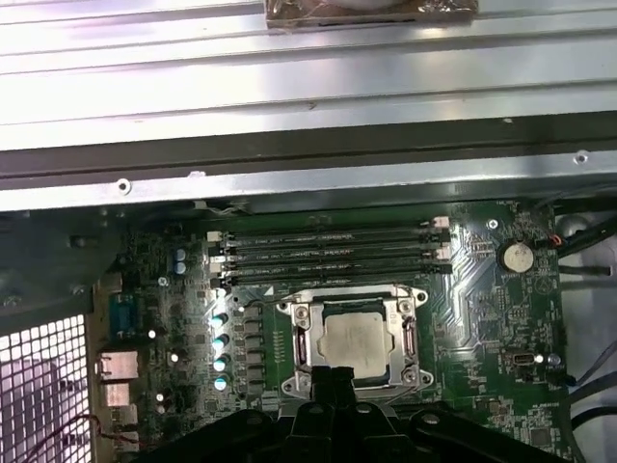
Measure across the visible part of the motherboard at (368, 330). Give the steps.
Real span ≈ 30.3 cm
Edge pixels: (106, 332), (562, 329)
Apparent span = √((562 − 106)² + (332 − 329)²) = 456 px
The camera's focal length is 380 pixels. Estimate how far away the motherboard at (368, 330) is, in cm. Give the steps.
Distance from the camera = focal length × real span ÷ apparent span = 380 × 30.3 ÷ 456 = 25.2 cm
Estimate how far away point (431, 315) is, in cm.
26.0
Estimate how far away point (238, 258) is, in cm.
26.0
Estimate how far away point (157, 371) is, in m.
0.26
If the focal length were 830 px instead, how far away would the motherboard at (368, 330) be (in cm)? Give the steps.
Distance from the camera = focal length × real span ÷ apparent span = 830 × 30.3 ÷ 456 = 55.2 cm
